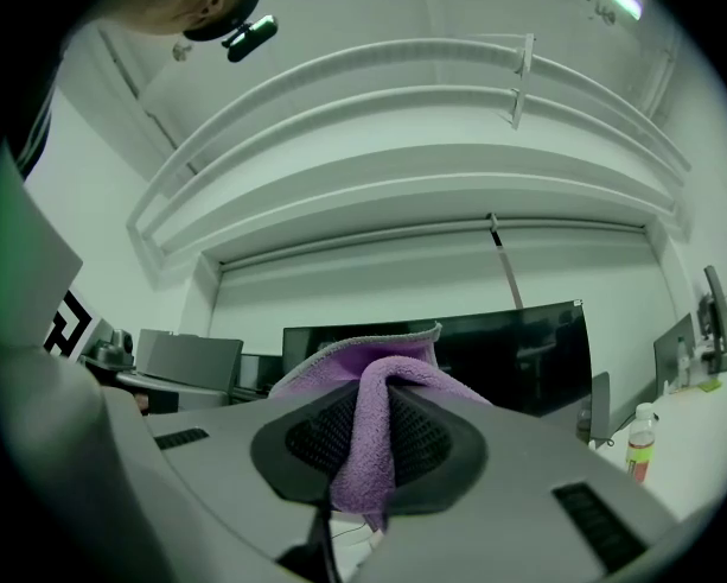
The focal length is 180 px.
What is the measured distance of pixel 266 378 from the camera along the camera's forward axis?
0.991 meters

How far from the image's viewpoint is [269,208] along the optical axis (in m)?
0.981

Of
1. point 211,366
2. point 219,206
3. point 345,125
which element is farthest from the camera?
point 219,206

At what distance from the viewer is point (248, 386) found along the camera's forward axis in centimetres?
101.8

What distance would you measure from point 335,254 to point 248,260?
2.072 feet

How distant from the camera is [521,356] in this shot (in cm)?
24.3

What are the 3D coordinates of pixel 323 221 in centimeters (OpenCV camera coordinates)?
(-20.5, -35.2, 86.1)

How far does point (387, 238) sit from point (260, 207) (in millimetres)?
803

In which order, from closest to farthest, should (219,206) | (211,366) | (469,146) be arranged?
(211,366), (469,146), (219,206)

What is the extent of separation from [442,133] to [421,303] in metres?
0.850

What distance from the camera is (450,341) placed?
0.934ft

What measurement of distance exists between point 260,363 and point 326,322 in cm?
61.3

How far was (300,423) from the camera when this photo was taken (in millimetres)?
61

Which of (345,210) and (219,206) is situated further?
(219,206)

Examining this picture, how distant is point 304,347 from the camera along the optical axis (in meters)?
0.335

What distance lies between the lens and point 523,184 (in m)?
0.594

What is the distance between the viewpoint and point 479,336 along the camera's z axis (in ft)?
0.901

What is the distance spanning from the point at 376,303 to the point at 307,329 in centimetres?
48.5

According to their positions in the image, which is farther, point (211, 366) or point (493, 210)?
point (493, 210)

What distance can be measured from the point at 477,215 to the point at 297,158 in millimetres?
1046

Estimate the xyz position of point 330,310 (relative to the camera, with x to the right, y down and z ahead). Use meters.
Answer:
(-0.159, 0.091, 0.845)

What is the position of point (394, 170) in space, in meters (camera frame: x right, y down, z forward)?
(0.149, -0.607, 0.789)

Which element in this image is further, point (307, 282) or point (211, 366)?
point (307, 282)
